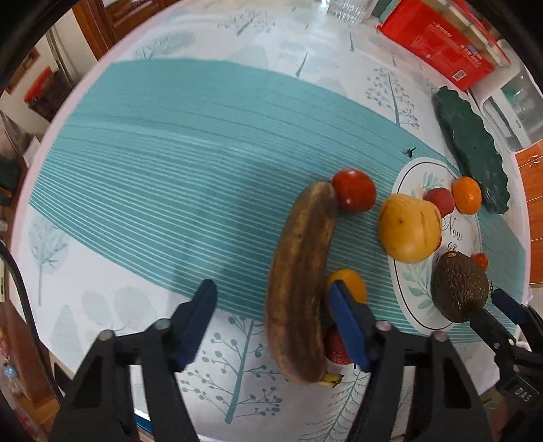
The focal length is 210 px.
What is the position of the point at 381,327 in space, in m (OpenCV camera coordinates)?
(0.045, 0.040, 0.070)

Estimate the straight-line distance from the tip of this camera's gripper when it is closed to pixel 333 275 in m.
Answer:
0.042

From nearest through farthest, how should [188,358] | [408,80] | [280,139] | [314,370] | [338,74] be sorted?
1. [188,358]
2. [314,370]
3. [280,139]
4. [338,74]
5. [408,80]

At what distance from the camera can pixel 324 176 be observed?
161mm

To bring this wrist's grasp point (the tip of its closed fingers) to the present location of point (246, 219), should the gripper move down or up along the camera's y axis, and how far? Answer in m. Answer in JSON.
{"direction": "up", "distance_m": 0.042}

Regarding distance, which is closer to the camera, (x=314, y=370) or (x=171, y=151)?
(x=314, y=370)

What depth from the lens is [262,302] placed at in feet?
0.459

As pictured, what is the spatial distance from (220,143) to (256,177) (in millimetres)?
42

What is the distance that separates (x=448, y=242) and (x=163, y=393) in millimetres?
266

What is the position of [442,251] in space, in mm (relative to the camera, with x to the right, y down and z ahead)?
(185, 22, 167)

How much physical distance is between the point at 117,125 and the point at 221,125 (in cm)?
11.2

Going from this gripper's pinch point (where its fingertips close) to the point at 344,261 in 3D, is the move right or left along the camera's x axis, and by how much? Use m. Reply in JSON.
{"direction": "right", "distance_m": 0.057}

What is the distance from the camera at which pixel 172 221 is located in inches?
5.55

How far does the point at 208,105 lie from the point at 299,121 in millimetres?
84

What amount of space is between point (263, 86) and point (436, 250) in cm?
24.2

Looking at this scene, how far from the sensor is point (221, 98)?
6.40 inches

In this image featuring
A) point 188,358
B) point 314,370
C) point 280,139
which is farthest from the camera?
point 280,139

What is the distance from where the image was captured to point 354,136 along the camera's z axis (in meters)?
0.172

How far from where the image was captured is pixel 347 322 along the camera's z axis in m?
0.086

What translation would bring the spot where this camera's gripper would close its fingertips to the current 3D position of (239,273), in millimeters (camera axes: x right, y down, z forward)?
(-21, -5, 11)

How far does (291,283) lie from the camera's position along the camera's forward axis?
0.367ft

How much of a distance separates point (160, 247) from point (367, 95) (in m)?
0.263

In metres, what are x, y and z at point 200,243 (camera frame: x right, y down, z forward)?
(-0.049, 0.009, 0.141)

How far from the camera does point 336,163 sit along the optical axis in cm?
16.4

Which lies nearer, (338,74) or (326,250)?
(326,250)

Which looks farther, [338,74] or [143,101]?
[338,74]

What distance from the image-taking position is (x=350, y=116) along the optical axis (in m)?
0.176
